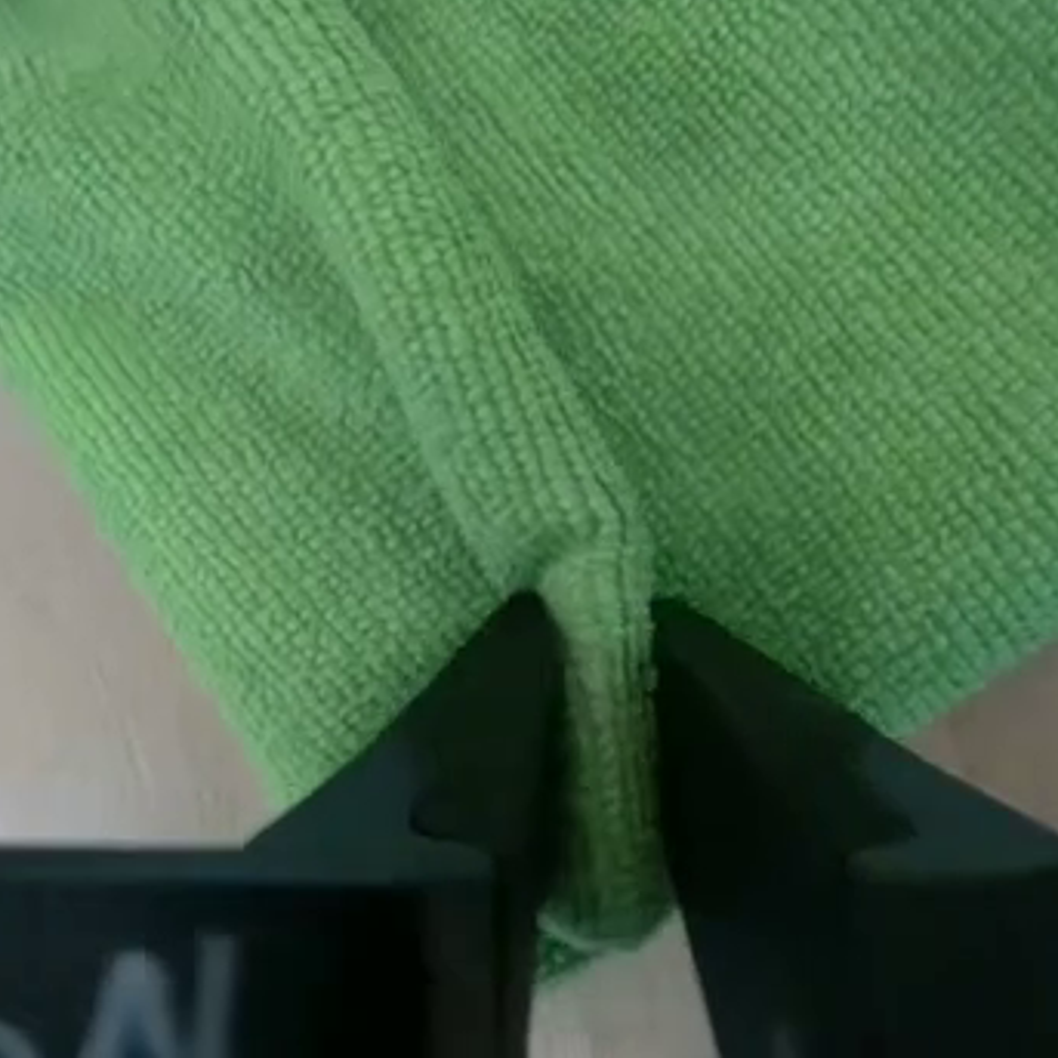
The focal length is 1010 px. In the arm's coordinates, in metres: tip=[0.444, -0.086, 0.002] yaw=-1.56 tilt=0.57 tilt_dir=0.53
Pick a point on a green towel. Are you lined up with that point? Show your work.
Green towel: pixel (590, 578)
Spot straight below the gripper: (583, 673)
Error right in the picture ≈ 0.002 m
Error up in the picture ≈ 0.010 m
Picture right, in the arm's axes = (cos(yaw), sin(yaw)) = (cos(-1.56), sin(-1.56)) = (0.011, -1.000)
Picture up, in the arm's axes = (-sin(yaw), cos(yaw)) = (1.000, 0.011)
Move = error right × picture right + error up × picture up = 0.002 × (0.011, -1.000) + 0.010 × (1.000, 0.011) = (0.010, -0.002) m
New position = tip + move = (0.444, -0.086) + (0.010, -0.002) = (0.454, -0.088) m
Length of the move = √(0.010² + (-0.002)²) = 0.010 m
Lined up (within 0.02 m)? 0.010 < 0.02, so yes
